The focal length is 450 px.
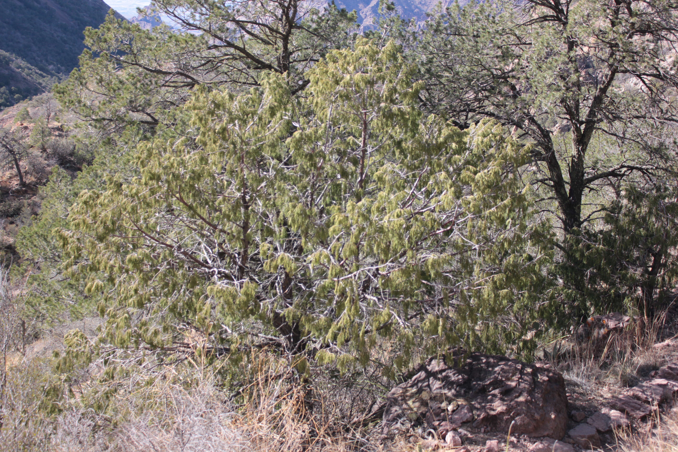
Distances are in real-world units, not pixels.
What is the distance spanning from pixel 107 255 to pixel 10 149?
31.9 m

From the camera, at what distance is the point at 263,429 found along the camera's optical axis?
3.51 metres

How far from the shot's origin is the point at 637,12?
252 inches

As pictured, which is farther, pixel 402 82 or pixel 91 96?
pixel 91 96

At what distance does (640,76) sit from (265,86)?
5.94 m

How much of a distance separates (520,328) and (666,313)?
10.9 feet

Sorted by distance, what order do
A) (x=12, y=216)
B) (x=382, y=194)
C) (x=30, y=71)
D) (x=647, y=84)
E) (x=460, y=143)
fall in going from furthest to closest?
(x=30, y=71)
(x=12, y=216)
(x=647, y=84)
(x=460, y=143)
(x=382, y=194)

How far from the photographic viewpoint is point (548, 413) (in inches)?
165

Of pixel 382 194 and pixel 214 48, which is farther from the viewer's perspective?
pixel 214 48

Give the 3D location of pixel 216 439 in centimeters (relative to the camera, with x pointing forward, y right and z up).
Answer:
(322, -88, -153)

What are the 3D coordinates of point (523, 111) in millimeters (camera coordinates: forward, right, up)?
(7004, 2869, 1786)

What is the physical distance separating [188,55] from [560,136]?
8.18 metres

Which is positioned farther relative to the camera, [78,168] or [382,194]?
[78,168]

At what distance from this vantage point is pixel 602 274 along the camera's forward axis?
662 cm

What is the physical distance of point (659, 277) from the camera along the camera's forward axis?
6.69 meters

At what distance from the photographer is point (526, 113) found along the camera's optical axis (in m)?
7.58

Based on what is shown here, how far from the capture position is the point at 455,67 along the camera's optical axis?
8109 mm

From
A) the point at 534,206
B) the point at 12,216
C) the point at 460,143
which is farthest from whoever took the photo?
the point at 12,216

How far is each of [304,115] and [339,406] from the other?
363 cm

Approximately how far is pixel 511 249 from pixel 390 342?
1.61 metres

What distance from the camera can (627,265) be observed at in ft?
22.0

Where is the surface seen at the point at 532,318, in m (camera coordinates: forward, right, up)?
(5.56, 2.39, -1.14)

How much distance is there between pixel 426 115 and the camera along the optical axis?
691cm
